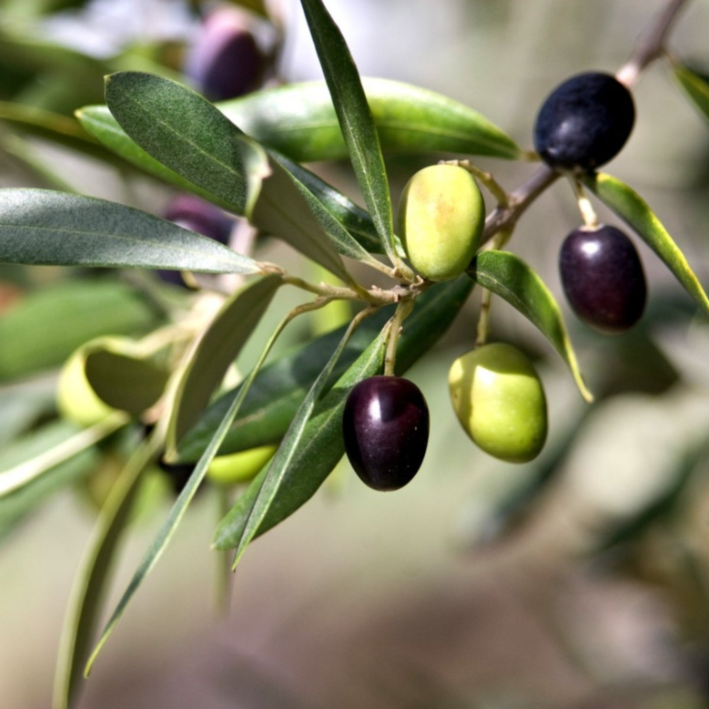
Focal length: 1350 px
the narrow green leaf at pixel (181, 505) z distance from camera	22.3 centimetres.
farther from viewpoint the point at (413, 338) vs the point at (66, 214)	The point at (413, 338).
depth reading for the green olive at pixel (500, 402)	24.0 centimetres.
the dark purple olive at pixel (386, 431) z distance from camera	21.2 centimetres.
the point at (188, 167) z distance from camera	22.7 centimetres.
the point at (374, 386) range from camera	21.7 centimetres.
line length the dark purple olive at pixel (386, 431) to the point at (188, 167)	5.7 centimetres.
